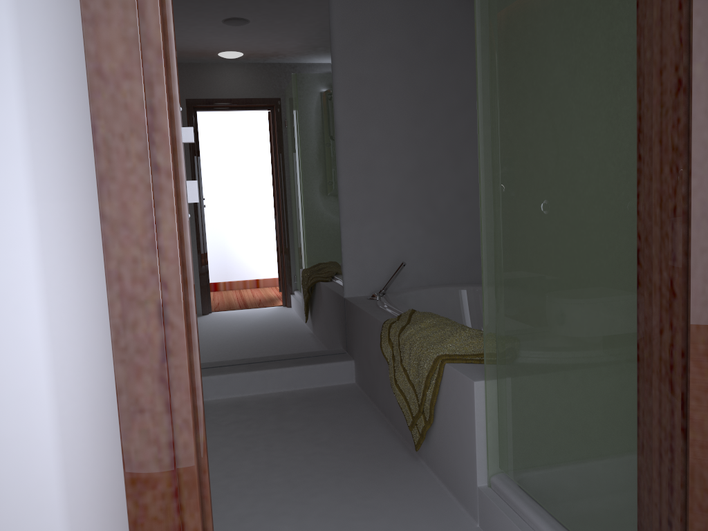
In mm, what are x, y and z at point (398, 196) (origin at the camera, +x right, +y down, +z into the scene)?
(258, -398, 3550)

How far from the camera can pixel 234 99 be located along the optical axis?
3.27 metres

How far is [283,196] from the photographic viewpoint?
337 centimetres

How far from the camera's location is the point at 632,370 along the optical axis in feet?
3.97

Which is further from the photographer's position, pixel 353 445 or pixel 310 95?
pixel 310 95

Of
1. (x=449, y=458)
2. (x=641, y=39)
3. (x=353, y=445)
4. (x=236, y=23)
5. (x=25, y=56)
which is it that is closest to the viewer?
(x=25, y=56)

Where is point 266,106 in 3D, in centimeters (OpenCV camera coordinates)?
(-47, -86, 331)

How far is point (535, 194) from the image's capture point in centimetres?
152

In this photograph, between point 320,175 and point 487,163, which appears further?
point 320,175

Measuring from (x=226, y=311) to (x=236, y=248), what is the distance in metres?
0.35

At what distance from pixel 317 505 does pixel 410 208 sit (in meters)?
1.96

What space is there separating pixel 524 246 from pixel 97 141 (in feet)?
3.86

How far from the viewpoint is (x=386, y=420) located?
2.80 m

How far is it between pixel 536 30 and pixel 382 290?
6.84ft

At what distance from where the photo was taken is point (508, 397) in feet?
5.70

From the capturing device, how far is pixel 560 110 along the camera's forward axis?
4.55 feet

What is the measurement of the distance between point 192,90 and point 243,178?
1.69 ft

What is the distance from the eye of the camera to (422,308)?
3.45m

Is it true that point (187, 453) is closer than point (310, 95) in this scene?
Yes

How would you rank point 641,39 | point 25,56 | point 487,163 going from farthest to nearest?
point 487,163
point 641,39
point 25,56

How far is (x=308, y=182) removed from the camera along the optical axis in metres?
3.40

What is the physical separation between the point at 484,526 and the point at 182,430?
54.6 inches

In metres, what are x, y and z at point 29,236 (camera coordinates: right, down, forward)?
(-0.37, -0.03, 0.70)
